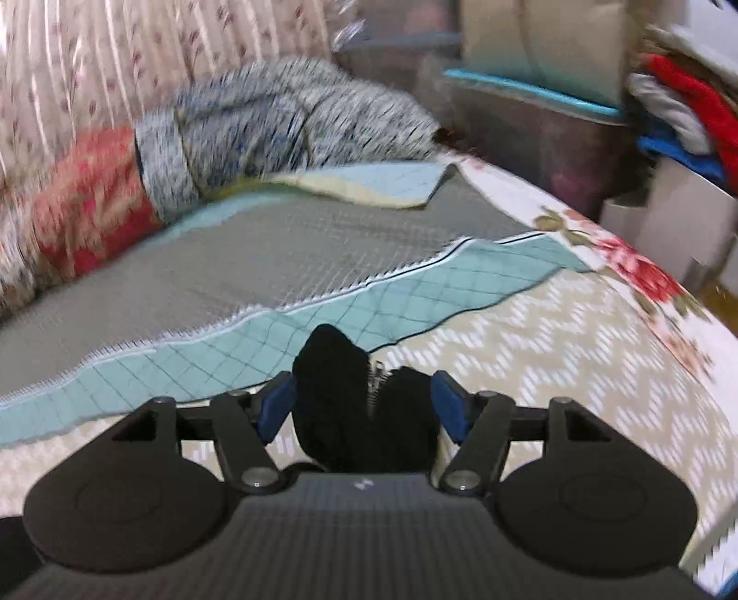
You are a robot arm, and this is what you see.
Question: Check: pixel column 462, row 27 nearer than 22 centimeters to camera? True or false?
Answer: False.

Question: Say the depth of the bedspread near column 554, row 360.
Answer: 23.9 centimeters.

